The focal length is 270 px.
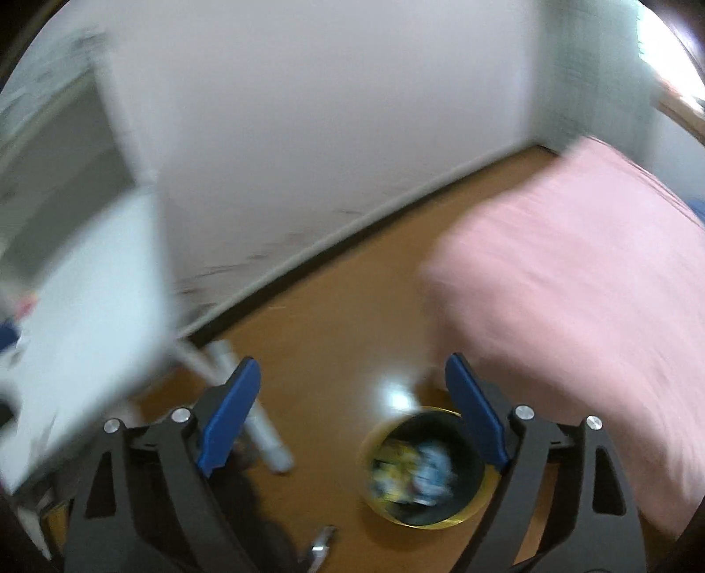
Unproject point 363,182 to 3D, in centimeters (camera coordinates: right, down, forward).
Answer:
(3.6, -40.1, 95.5)

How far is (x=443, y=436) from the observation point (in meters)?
0.525

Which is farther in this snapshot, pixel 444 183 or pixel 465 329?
pixel 444 183

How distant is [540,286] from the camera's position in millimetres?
396

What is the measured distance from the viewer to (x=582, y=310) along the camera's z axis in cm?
35.2

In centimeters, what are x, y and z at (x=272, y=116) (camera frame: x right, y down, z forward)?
(-22.3, -47.5, 60.9)

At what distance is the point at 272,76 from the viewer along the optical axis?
1.734 ft

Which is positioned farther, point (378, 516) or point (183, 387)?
point (183, 387)

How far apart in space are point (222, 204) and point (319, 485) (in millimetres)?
816

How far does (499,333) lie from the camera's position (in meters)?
0.380

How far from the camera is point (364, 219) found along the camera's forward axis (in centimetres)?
107.3

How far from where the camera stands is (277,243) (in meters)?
0.885

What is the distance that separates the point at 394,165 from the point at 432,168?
0.264m

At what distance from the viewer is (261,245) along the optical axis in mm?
850

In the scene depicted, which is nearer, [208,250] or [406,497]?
[406,497]

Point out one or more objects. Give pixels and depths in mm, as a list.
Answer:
- wood floor (344, 318): 910 mm
- bed (573, 309): 357 mm
- bin (425, 470): 507 mm
- wall (309, 132): 708 mm
- white leg (260, 410): 714 mm

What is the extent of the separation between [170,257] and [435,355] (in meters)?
0.769

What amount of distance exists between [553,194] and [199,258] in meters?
1.058
